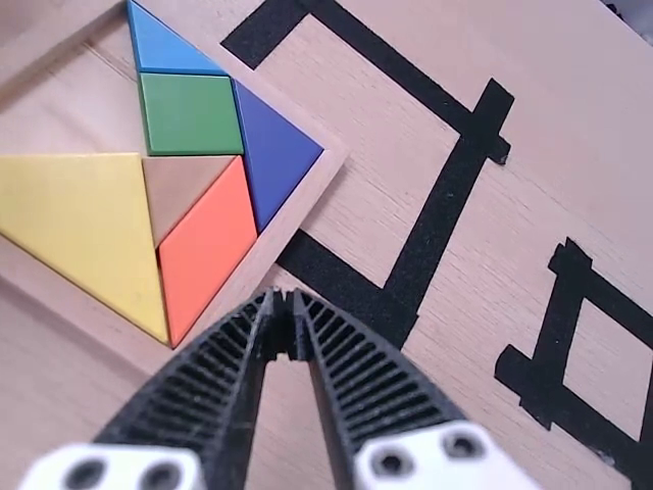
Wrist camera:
(1) Along the viewing direction, how far away is the surface at (x=324, y=246)? (Unit: cm)
Solution: 19.3 cm.
(2) farther from camera: the surface at (x=474, y=302) or the surface at (x=309, y=438)?
Solution: The surface at (x=474, y=302).
(3) the camera and the surface at (x=486, y=346) more than 9 cm apart? Answer yes or no.
Solution: Yes.
(4) how far away is the surface at (x=571, y=294) from the camera in this shot
(Unit: cm)
Solution: 23.7 cm.
(5) Quick one: depth of the surface at (x=575, y=264)? (Unit: cm)
Solution: 24.5 cm.
(6) How far into the scene is the surface at (x=511, y=265), counting from the camera? (Unit: cm)
Solution: 22.8 cm.
